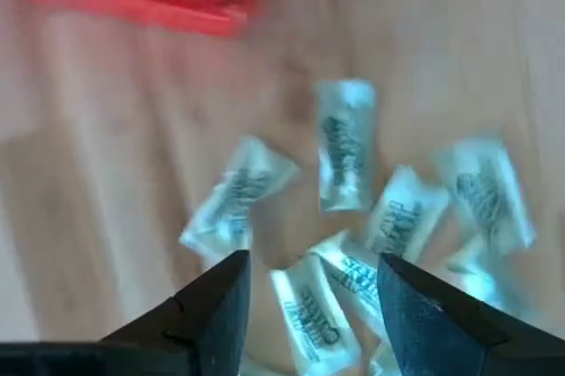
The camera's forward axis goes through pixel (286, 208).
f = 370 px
camera frame is x forward, y left, z up. where is the packet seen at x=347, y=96, in cm?
(18.2, -3.0, 5.5)
